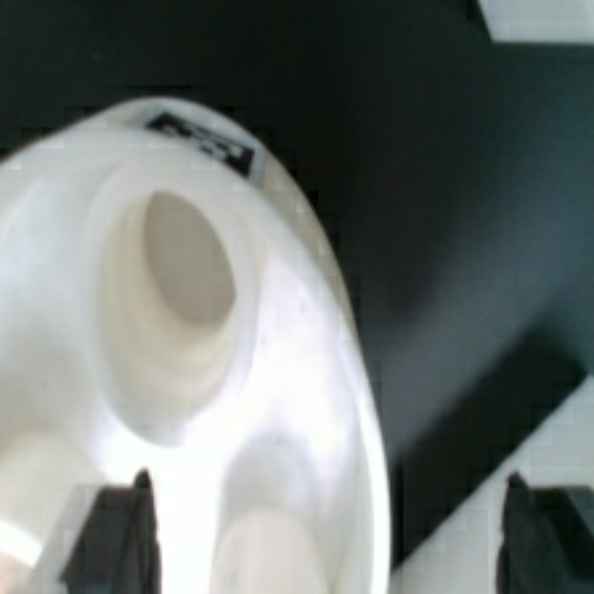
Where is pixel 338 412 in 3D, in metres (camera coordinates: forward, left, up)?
(0.104, -0.009, -0.017)

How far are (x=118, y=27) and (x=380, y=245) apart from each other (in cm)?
6.9

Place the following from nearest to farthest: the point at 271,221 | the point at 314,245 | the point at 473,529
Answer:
1. the point at 271,221
2. the point at 314,245
3. the point at 473,529

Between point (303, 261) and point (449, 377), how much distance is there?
0.059m

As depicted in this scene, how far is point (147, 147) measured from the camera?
0.235 ft

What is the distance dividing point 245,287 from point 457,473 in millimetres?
76

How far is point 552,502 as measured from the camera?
73 millimetres

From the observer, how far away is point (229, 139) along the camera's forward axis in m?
0.096

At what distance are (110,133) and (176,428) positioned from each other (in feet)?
0.110

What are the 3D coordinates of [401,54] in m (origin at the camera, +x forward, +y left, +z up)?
(0.099, -0.024, 0.032)

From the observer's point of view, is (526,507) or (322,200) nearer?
(526,507)

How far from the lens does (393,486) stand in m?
0.121

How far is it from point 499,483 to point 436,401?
23mm

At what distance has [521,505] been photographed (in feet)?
0.252

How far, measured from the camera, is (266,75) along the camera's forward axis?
9.9 cm

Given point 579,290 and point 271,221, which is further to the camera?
point 579,290

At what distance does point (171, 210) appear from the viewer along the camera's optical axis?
0.097m

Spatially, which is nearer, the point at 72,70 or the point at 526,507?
the point at 526,507

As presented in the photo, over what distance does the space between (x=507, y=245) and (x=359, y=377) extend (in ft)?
0.178

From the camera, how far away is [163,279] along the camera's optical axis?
100 millimetres

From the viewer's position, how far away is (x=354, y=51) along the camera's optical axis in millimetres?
99

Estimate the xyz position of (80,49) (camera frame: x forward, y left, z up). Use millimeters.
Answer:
(96, 50, 31)

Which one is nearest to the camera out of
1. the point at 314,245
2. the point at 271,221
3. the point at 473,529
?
the point at 271,221
